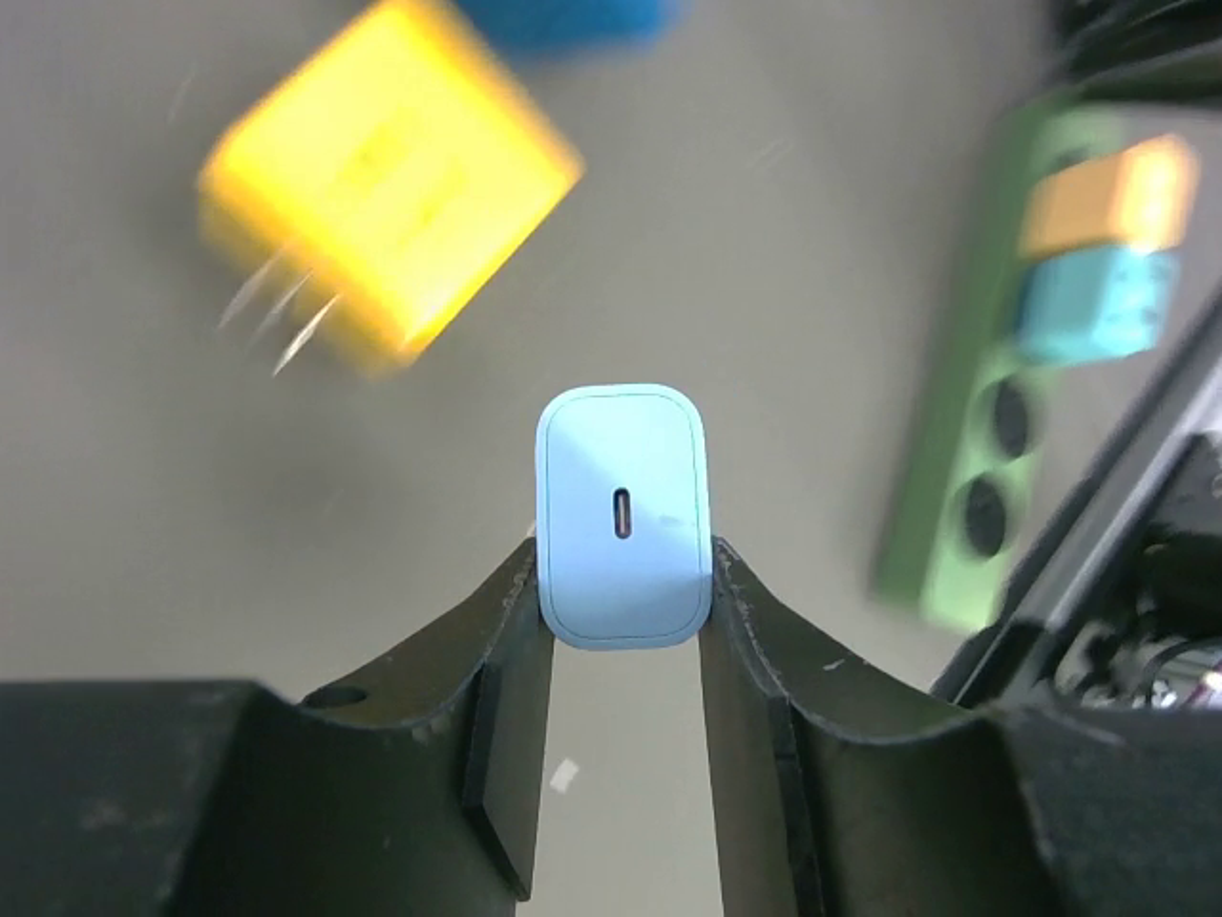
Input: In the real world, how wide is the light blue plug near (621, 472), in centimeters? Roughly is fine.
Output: Looks like 3 centimeters.
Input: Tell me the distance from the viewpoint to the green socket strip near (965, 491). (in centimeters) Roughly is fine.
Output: 31 centimeters, roughly.
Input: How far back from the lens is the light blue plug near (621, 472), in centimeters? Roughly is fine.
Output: Estimated at 13 centimeters.
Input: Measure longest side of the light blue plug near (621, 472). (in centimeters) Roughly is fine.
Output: Around 4 centimeters, longest side.
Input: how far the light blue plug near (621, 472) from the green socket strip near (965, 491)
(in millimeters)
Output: approx 233 millimeters
